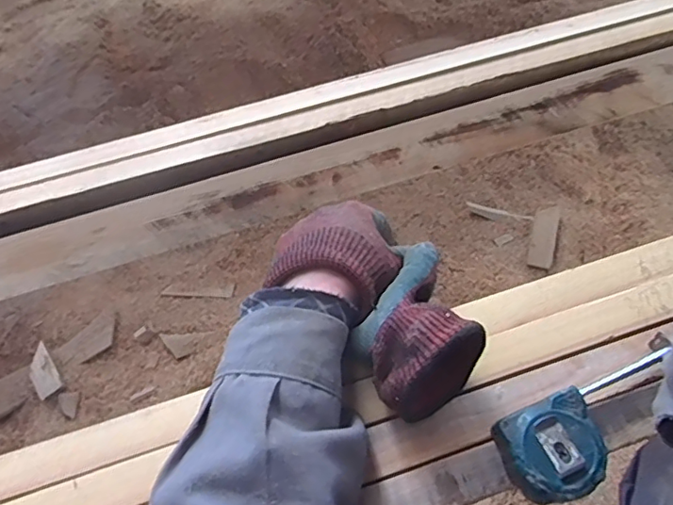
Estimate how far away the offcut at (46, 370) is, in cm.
91.4
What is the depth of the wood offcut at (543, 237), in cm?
105.2
